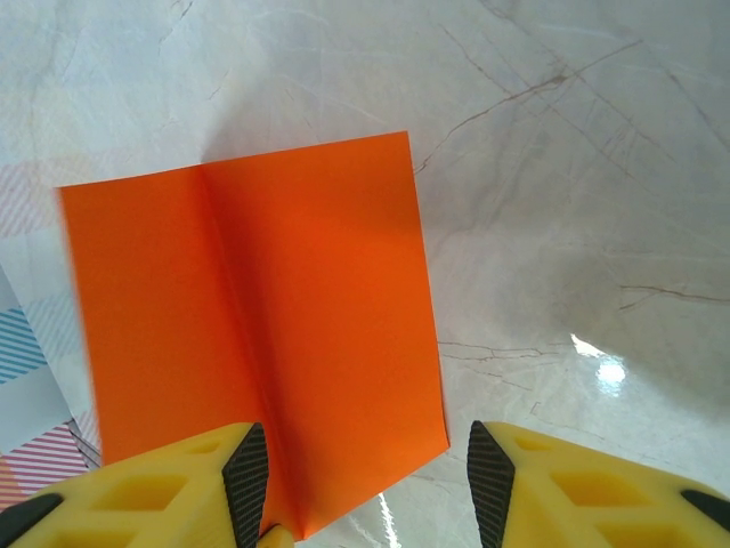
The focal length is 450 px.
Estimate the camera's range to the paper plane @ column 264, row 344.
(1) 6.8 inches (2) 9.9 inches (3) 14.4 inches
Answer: (1)
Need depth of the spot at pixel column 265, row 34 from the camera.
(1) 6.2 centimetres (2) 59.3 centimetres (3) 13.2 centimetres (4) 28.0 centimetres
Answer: (3)
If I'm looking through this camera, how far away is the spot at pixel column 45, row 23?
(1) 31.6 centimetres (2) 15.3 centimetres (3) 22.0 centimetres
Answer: (3)
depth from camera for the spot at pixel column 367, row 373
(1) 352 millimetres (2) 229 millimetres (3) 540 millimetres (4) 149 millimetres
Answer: (4)
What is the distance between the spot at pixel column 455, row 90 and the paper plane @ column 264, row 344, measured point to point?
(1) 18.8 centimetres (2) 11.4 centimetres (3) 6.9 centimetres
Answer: (2)
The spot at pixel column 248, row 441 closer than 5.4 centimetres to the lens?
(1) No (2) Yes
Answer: (1)
